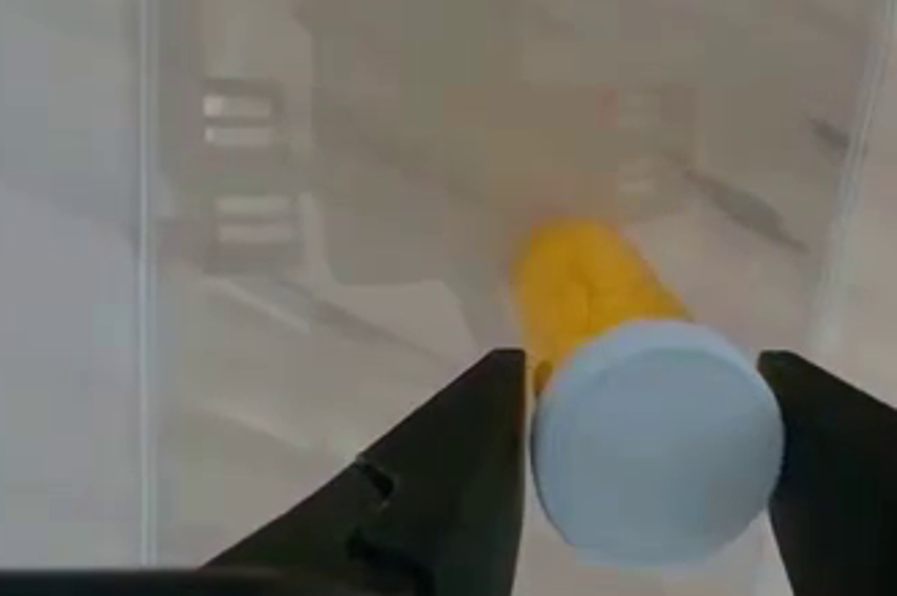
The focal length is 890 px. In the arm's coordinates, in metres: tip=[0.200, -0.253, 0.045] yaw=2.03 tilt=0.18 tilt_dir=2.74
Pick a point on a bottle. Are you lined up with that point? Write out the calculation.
Bottle: pixel (630, 392)
Spot straight below the gripper: (652, 383)
Offset right in the picture ≈ -0.006 m
Offset up in the picture ≈ 0.008 m
Picture right, in the arm's axes = (cos(yaw), sin(yaw)) = (cos(2.03), sin(2.03)) = (-0.443, 0.896)
Picture up, in the arm's axes = (-sin(yaw), cos(yaw)) = (-0.896, -0.443)
Move = offset right * picture right + offset up * picture up = -0.006 * (-0.443, 0.896) + 0.008 * (-0.896, -0.443) = (-0.005, -0.009) m
Target = tip + move = (0.200, -0.253) + (-0.005, -0.009) = (0.195, -0.262) m
Distance to move = sqrt((-0.005)^2 + (-0.009)^2) = 0.010 m
Lined up (within 0.02 m)? 0.010 < 0.02, so yes
